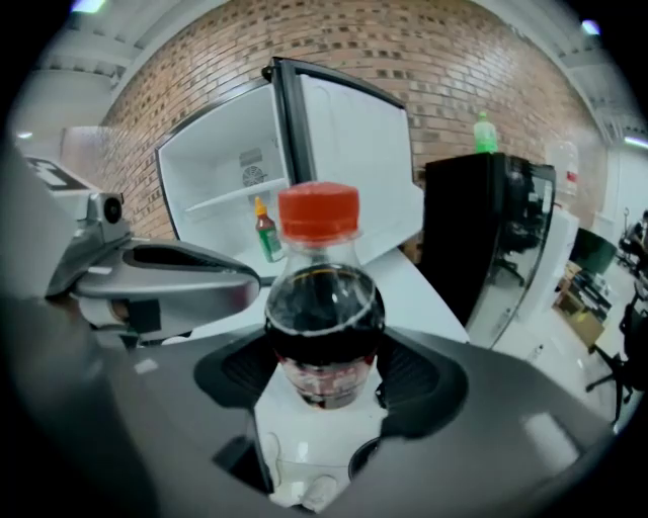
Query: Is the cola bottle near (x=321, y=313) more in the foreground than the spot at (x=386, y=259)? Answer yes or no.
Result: Yes
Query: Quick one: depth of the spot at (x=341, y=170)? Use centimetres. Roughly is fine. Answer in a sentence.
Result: The range from the camera to the spot at (x=341, y=170) is 28 cm.
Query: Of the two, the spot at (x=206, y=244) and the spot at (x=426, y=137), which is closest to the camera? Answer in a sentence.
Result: Measured from the camera, the closer of the spot at (x=206, y=244) and the spot at (x=426, y=137) is the spot at (x=206, y=244).
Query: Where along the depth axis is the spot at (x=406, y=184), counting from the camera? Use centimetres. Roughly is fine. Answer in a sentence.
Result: The photo places the spot at (x=406, y=184) at a depth of 39 cm.
